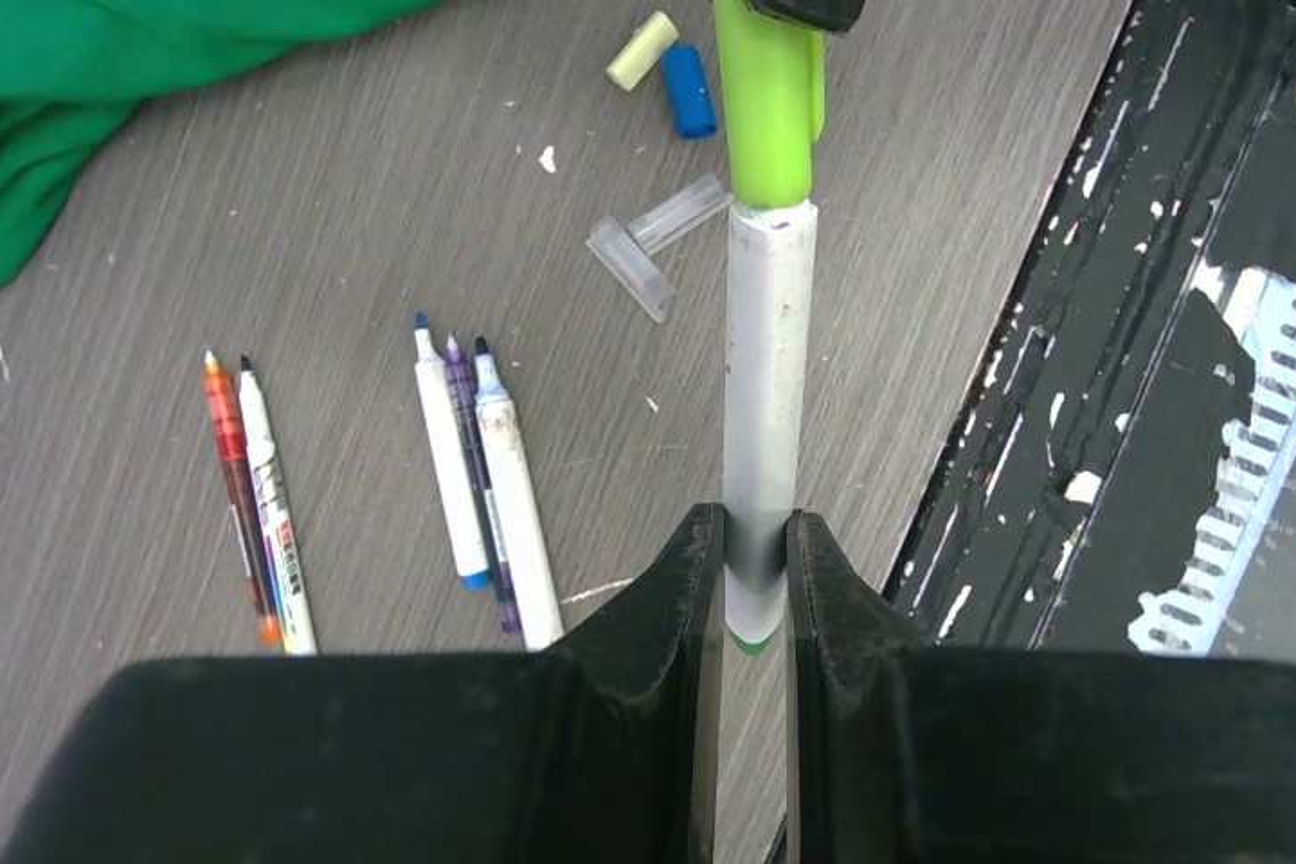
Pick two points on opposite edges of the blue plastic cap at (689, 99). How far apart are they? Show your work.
Physical size ≈ 3.6 cm
Edges: (676, 45), (699, 138)
Size in pixels = √((699 − 676)² + (138 − 45)²) = 96 px
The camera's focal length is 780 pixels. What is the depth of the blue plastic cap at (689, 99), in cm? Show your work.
Distance from the camera = focal length × physical size / size in pixels = 780 × 3.6 / 96 = 29.2 cm
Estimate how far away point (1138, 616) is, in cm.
31.0
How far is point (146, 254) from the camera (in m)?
0.313
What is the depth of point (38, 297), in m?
0.314
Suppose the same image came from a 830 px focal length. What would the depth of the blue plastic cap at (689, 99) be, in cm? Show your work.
Distance from the camera = focal length × physical size / size in pixels = 830 × 3.6 / 96 = 31.1 cm
